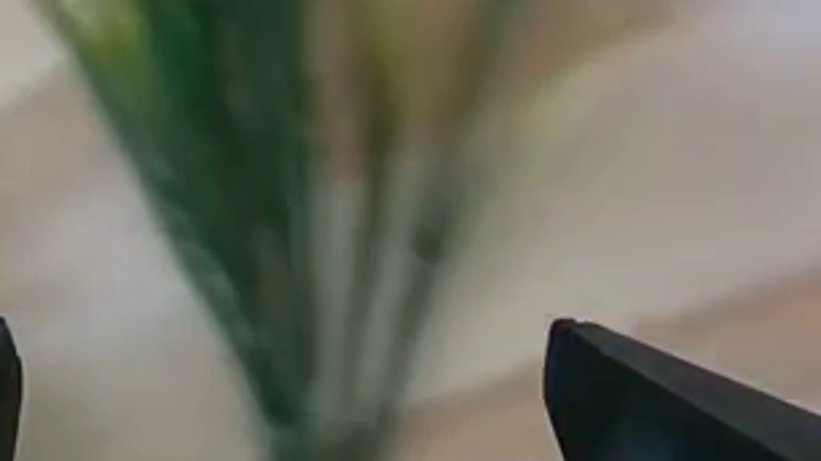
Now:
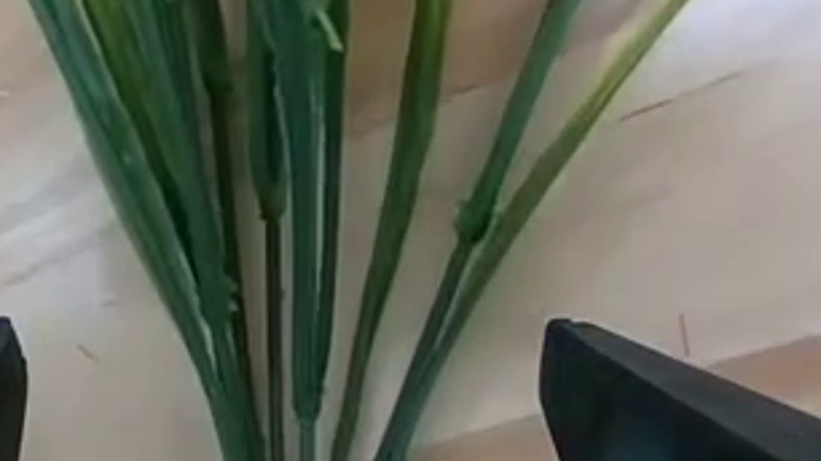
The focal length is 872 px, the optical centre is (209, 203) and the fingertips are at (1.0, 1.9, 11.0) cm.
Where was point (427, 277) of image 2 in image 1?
[400, 282]
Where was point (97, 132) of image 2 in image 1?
[156, 192]
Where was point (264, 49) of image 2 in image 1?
[261, 136]
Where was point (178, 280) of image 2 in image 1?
[218, 295]
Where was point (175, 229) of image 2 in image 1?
[212, 258]
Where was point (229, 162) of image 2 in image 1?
[246, 211]
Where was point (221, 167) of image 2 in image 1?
[241, 215]
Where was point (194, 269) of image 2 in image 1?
[232, 283]
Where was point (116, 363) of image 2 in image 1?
[184, 352]
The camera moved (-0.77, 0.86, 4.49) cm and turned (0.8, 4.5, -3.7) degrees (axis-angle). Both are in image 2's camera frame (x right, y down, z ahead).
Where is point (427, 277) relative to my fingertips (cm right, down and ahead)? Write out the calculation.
In image 1: (400, 282)
Lens distortion: small
Corrected for the turn = (400, 282) rotated by (-0.8, -4.5, 3.7) degrees = (324, 303)
Shift in x = 324 - 427 = -103 px
Pixels from centre = 324 - 209 = 115 px
Depth = (focal length * move right - pixels from centre * move ahead) / shift = (872 * (-0.77) - 115 * 4.49) / (-103) = (-671.44 - 516.35) / (-103) = -1187.79 / (-103) = 11.5 cm
Right of the camera = (x - centre x) * depth / focal length = (427 - 209) * 11.5 / 872 = 2.9 cm
Down from the camera = (y - centre y) * depth / focal length = (277 - 203) * 11.5 / 872 = 1.0 cm
Offset = (right, down, depth) - fingertips = (2.9, 1.0, 11.5) - (1.0, 1.9, 11.0) = (1.9, -0.9, 0.5) cm
Between the fingers? maybe
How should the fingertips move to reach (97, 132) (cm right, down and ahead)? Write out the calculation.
In image 1: (156, 192)
Lens distortion: small
Corrected for the turn = (156, 192) rotated by (-0.8, -4.5, 3.7) degrees = (87, 198)
Shift in y = 198 - 132 = 66 px
Pixels from centre = 198 - 203 = -5 px
Depth = (focal length * move down - pixels from centre * move ahead) / shift = (872 * 0.86 - (-5) * 4.49) / 66 = (749.92 - (-22.45)) / 66 = 772.37 / 66 = 11.7 cm
Right of the camera = (x - centre x) * depth / focal length = (97 - 209) * 11.7 / 872 = -1.5 cm
Down from the camera = (y - centre y) * depth / focal length = (132 - 203) * 11.7 / 872 = -1.0 cm
Offset = (right, down, depth) - fingertips = (-1.5, -1.0, 11.7) - (1.0, 1.9, 11.0) = (-2.5, -2.9, 0.7) cm
Between the fingers? no
